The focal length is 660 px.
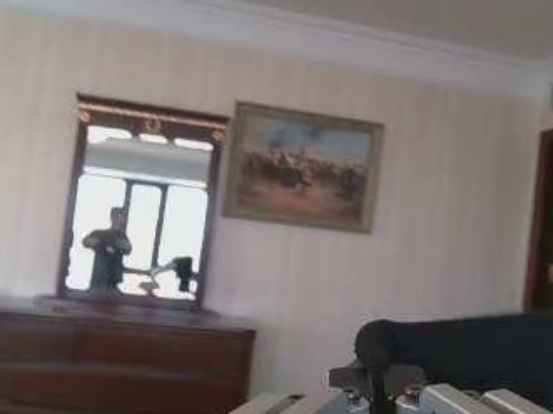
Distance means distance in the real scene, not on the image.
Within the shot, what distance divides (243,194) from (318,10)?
1005 mm

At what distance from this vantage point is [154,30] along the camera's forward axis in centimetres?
336.4

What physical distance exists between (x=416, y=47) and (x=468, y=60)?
1.028 feet

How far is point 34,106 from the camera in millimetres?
3263

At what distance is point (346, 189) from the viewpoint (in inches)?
136.75

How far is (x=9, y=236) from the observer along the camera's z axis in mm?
3220

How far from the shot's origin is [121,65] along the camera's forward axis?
333.3 cm

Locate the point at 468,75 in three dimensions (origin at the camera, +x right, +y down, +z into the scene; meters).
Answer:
(1.070, -0.731, 3.614)

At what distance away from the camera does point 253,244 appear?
3393 mm

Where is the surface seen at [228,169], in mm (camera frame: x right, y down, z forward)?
(-239, -189, 3384)

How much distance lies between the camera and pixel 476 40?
11.322 feet

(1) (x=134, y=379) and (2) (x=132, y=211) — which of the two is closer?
(1) (x=134, y=379)

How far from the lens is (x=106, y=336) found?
2.82 meters

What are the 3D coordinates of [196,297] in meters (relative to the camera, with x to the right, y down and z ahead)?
(-0.392, 0.453, 3.308)

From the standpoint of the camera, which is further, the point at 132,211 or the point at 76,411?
the point at 132,211

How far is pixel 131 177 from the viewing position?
10.782ft

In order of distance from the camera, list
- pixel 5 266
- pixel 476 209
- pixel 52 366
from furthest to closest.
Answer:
1. pixel 476 209
2. pixel 5 266
3. pixel 52 366

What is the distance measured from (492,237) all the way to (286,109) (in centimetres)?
133.8

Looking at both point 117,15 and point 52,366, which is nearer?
point 52,366

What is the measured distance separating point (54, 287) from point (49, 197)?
0.43 meters

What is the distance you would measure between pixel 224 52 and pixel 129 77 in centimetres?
48.8

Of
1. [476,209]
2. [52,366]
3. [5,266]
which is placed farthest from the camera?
[476,209]

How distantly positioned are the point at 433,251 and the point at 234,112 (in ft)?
4.23
